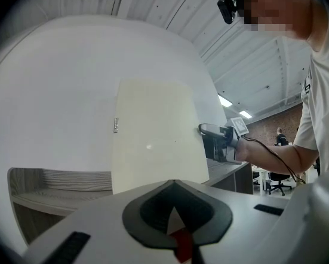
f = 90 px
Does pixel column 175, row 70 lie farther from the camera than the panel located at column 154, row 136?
Yep.
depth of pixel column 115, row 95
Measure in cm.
30.9 cm.
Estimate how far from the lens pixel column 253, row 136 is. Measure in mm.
3611 mm.
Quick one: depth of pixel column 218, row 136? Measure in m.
0.241 m.
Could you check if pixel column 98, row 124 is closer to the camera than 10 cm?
Nope.
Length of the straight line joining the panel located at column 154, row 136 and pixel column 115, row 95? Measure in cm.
23.6 cm.
